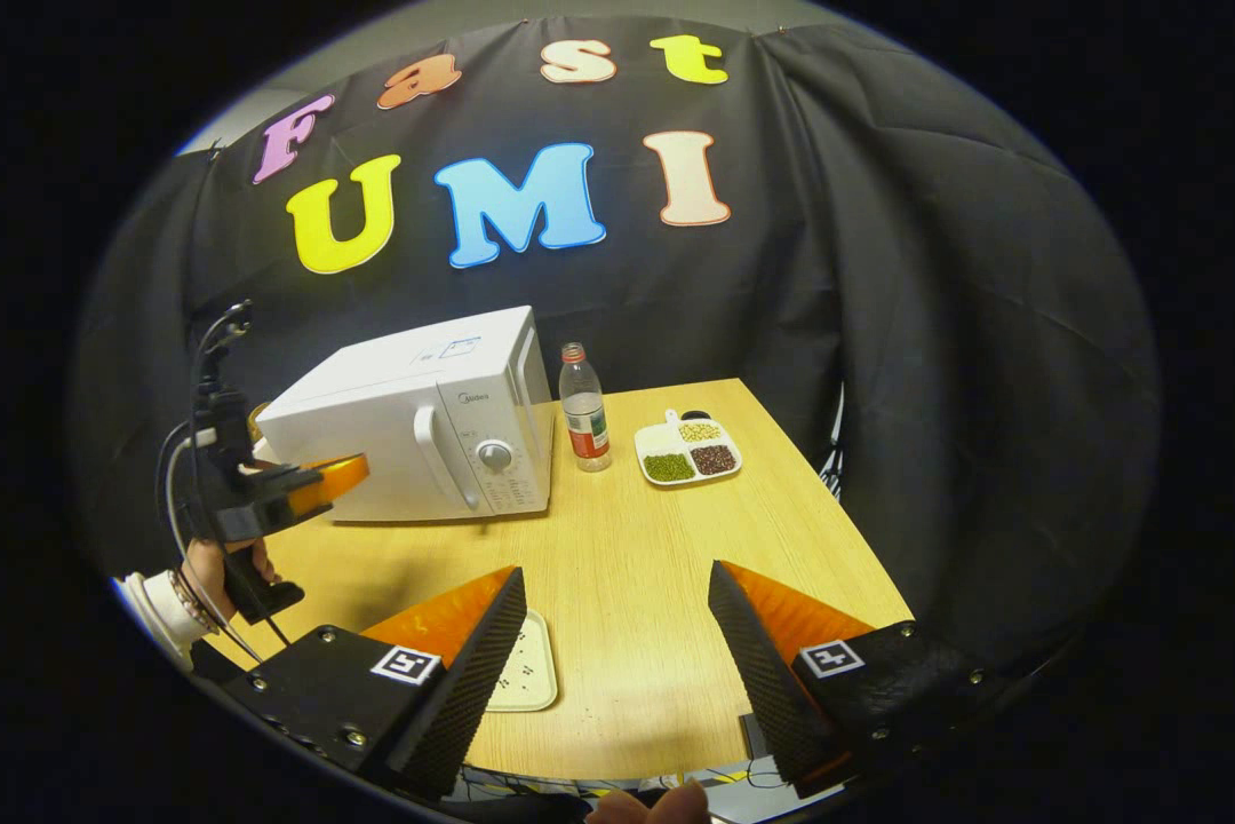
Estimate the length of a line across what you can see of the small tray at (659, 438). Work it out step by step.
Real span ≈ 15.7 cm
Edge pixels: (637, 453), (731, 438)
Span in the image = √((731 − 637)² + (453 − 438)²) = 95 px
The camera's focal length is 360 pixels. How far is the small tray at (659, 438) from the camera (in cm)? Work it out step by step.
Distance = focal length × real span / span in the image = 360 × 15.7 / 95 = 59.5 cm
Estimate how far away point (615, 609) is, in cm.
35.1
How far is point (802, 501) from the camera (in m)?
0.446
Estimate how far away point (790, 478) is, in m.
0.489
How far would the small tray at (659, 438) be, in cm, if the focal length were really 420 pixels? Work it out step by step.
Distance = focal length × real span / span in the image = 420 × 15.7 / 95 = 69.4 cm
